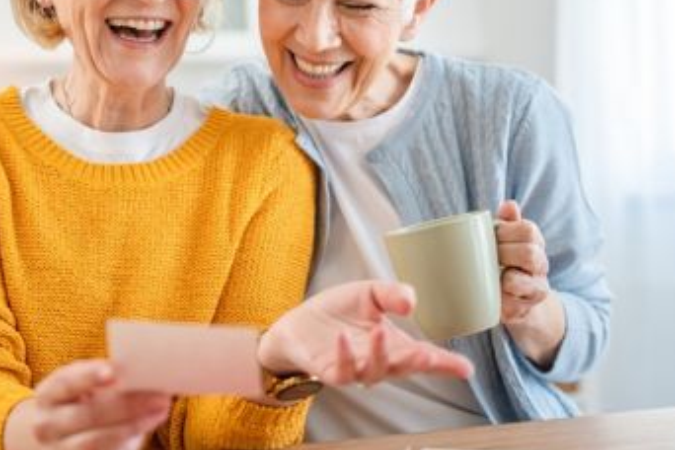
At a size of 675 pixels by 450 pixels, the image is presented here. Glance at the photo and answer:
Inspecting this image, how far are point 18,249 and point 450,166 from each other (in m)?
0.56

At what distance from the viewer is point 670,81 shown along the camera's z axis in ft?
13.8

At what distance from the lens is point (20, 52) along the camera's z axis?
4.81 m

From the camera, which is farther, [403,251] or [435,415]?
[435,415]

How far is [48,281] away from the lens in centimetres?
135

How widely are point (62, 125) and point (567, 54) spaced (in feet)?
11.6

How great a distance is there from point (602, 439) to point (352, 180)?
0.54 m

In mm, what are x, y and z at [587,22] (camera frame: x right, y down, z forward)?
(894, -726, 4619)

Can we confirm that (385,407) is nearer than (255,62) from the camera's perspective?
Yes

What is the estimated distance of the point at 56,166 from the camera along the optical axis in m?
1.38

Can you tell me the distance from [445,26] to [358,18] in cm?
411

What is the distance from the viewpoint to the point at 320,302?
3.46 ft

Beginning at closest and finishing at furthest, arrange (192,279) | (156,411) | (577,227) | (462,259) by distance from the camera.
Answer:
(156,411) < (462,259) < (192,279) < (577,227)

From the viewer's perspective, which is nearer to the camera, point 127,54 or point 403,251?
point 403,251

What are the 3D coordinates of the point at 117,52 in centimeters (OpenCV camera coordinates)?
(-25, -19, 141)

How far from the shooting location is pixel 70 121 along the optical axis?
1.45 m

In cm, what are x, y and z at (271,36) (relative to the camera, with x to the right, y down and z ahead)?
(-8, -23, 156)

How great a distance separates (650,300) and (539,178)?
2893 mm

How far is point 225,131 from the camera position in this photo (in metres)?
1.50

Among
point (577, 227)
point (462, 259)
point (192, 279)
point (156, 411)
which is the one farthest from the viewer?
point (577, 227)

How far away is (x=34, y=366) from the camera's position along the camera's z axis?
53.1 inches

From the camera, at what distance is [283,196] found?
1485mm

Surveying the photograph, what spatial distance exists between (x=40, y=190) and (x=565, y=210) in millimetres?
674
